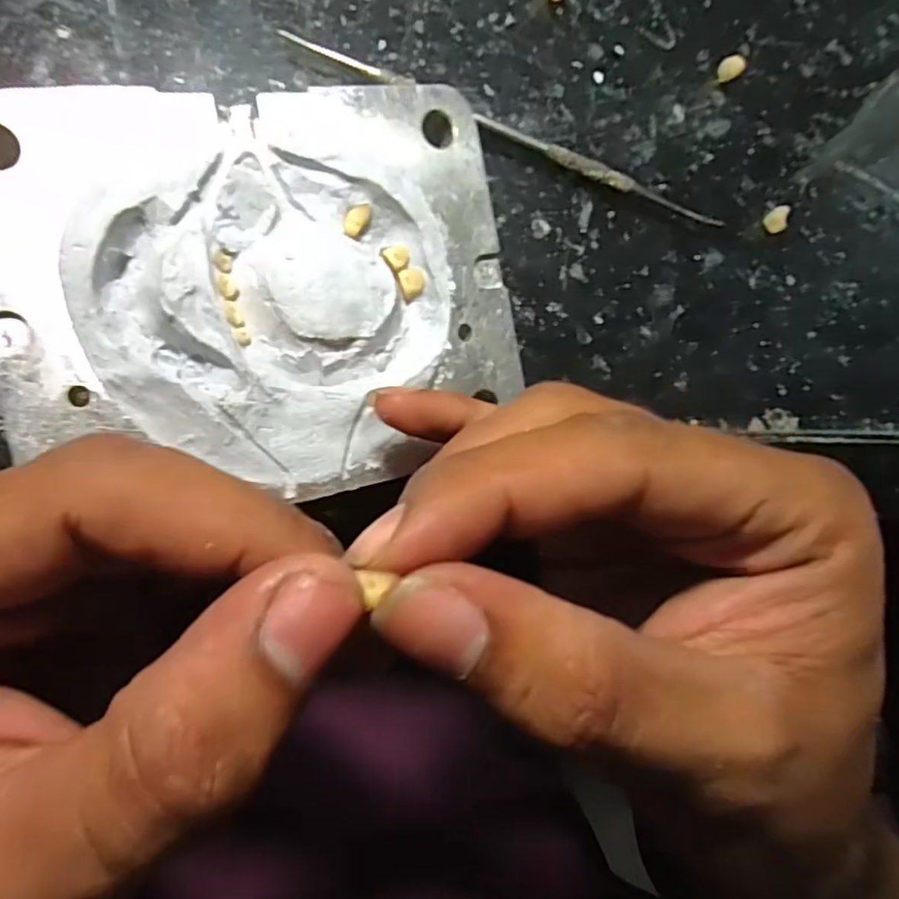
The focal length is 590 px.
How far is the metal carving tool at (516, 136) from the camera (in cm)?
21.1
